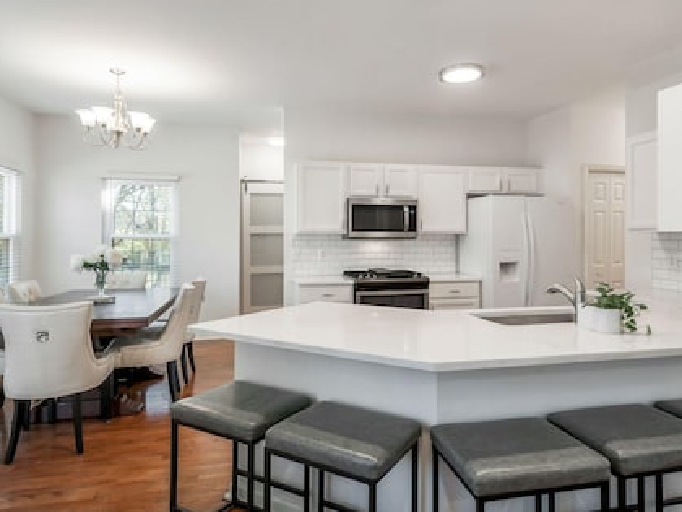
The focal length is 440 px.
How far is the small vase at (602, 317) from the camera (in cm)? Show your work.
Endpoints: (576, 316), (622, 322)
Real size ≈ 20.1 cm
Apparent size = sqrt((622 - 576)^2 + (322 - 316)^2) = 46 px
Depth = focal length * real size / apparent size = 440 * 20.1 / 46 = 192.3 cm
